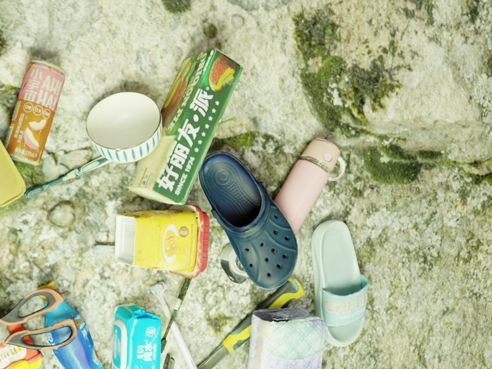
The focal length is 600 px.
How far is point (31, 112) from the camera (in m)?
0.856
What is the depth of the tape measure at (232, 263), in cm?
106.1
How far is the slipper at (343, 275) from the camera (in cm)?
113.1
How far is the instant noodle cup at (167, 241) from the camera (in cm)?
94.8
